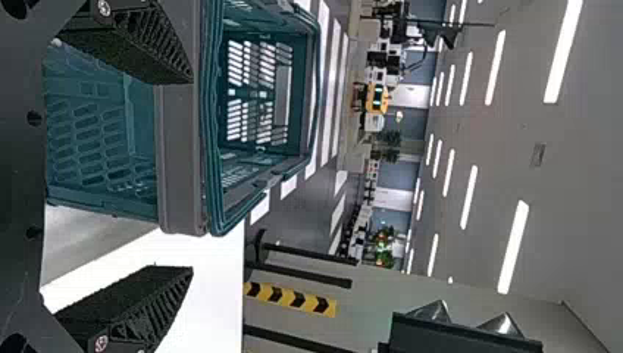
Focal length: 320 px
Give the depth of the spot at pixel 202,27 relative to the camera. The spot at pixel 202,27 appears at a camera distance of 20.4 cm.
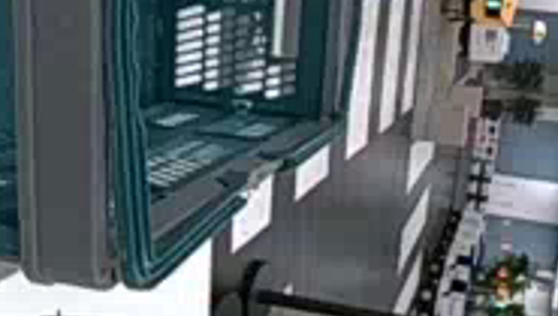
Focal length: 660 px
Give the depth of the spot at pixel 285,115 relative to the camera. The spot at pixel 285,115 appears at a camera distance of 51.9 cm.
